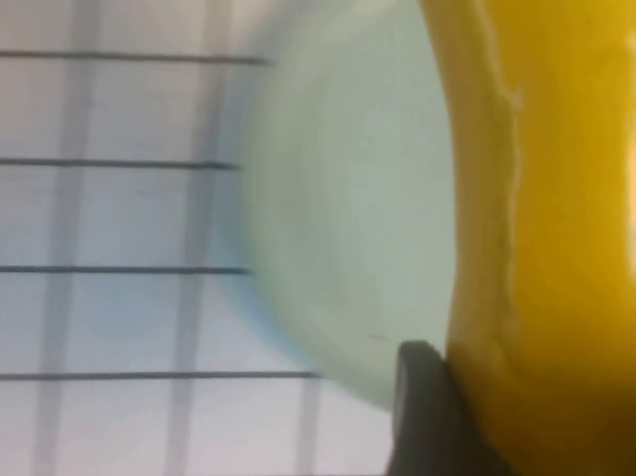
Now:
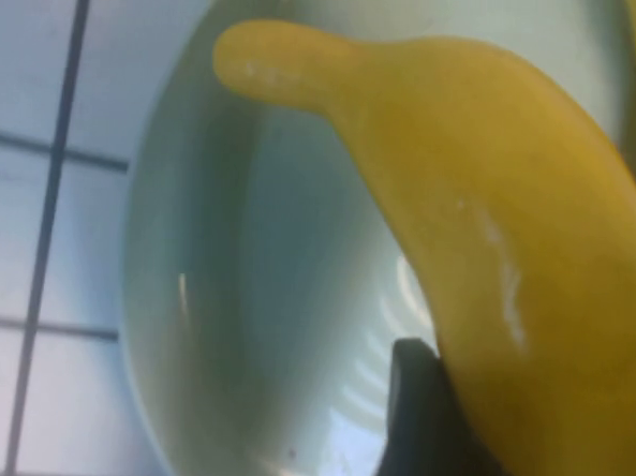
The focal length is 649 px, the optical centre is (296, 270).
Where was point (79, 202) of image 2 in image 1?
[203, 204]
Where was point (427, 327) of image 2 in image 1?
[450, 246]
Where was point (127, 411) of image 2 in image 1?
[254, 343]
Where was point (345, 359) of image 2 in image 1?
[395, 280]
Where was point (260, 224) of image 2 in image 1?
[313, 194]
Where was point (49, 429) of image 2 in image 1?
[206, 361]
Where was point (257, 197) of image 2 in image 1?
[308, 177]
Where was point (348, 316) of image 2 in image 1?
[389, 248]
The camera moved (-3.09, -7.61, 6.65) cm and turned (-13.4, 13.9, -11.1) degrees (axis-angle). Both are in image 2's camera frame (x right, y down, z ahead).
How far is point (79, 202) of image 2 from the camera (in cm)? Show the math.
In image 1: (203, 204)
Lens distortion: small
Corrected for the turn = (203, 204) rotated by (13.4, -13.9, 11.1) degrees = (55, -2)
Disparity in y = -2 - 202 = -204 px
Pixels from centre = -2 - 270 = -272 px
Depth = (focal length * move down - pixels from centre * move ahead) / disparity = (649 * (-7.61) - (-272) * 6.65) / (-204) = (-4938.89 - (-1808.8)) / (-204) = -3130.09 / (-204) = 15.3 cm
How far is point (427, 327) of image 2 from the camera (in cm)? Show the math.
In image 1: (450, 246)
Lens distortion: small
Corrected for the turn = (450, 246) rotated by (13.4, -13.9, 11.1) degrees = (309, 108)
Disparity in y = 108 - 327 = -219 px
Pixels from centre = 108 - 270 = -162 px
Depth = (focal length * move down - pixels from centre * move ahead) / disparity = (649 * (-7.61) - (-162) * 6.65) / (-219) = (-4938.89 - (-1077.3)) / (-219) = -3861.59 / (-219) = 17.6 cm
